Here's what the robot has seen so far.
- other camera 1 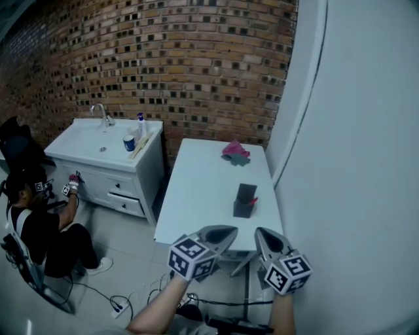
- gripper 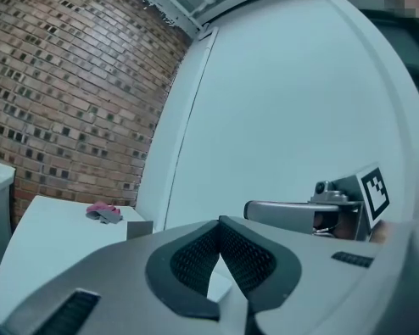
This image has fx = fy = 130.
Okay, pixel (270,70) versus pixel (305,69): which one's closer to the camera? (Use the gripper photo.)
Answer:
pixel (305,69)
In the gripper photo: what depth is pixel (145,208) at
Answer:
81.0 cm
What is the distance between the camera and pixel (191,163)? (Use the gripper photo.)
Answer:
63.0 cm
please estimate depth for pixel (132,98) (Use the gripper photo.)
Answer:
80.5 cm
